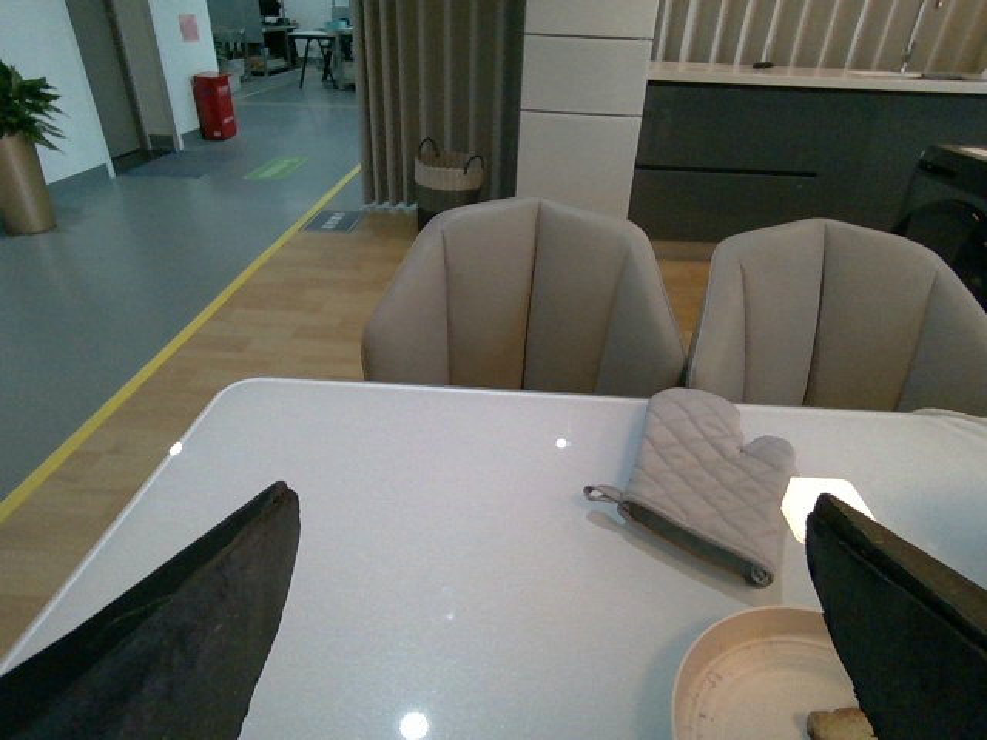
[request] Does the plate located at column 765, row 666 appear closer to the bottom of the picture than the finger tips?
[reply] Yes.
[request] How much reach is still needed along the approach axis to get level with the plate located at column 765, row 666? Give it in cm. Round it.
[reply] Approximately 20 cm.
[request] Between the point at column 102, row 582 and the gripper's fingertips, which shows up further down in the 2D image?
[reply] The point at column 102, row 582 is further down in the 2D image.
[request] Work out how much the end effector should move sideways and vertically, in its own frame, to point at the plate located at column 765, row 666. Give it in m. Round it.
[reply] You'd move 0.19 m right and 0.33 m down.
